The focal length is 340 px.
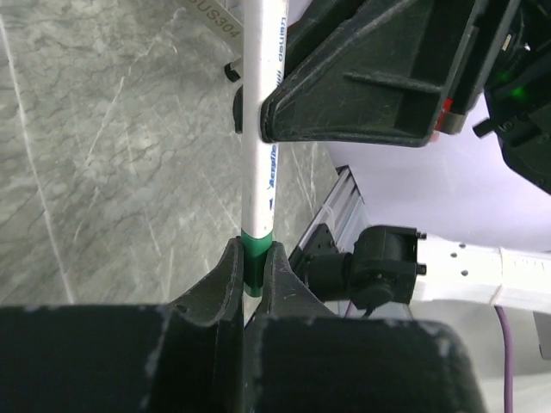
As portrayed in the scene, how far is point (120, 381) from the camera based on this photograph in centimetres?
3.0

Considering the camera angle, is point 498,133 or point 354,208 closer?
point 498,133

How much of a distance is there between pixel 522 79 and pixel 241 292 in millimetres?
211

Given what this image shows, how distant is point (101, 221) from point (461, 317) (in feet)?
2.819

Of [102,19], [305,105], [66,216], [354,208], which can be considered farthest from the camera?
[354,208]

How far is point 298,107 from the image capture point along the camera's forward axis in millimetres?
106

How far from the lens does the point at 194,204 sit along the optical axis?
0.329m

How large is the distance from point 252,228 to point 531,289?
13.24 inches

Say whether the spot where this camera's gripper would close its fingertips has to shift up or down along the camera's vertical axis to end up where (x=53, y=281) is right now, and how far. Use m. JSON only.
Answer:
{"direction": "down", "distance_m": 0.030}

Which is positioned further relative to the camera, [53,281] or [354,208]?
[354,208]

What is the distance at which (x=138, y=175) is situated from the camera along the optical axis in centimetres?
28.5

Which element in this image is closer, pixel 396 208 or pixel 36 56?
pixel 36 56

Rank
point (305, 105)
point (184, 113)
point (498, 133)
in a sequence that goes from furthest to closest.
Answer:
1. point (184, 113)
2. point (498, 133)
3. point (305, 105)

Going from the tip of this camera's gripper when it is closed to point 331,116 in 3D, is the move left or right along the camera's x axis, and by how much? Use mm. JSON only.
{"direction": "right", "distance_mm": 26}

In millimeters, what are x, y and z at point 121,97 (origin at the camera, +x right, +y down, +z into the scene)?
(-131, -95, 287)

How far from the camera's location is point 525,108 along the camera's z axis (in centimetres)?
19.5

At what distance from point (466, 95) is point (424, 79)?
0.091 feet

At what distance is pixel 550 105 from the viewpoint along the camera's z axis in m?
0.187

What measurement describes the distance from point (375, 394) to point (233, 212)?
13.74 inches

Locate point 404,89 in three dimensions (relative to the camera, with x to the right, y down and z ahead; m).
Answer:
(0.050, -0.046, 0.129)

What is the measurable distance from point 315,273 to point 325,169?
225 mm

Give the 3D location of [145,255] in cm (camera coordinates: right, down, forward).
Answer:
(-10.6, 3.8, 27.6)

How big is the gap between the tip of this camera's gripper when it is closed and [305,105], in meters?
0.068

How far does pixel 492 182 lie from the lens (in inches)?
22.86

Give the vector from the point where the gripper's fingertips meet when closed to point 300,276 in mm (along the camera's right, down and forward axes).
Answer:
(40, 71, 289)

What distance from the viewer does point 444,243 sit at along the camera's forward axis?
368mm

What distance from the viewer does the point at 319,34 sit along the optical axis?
0.421 ft
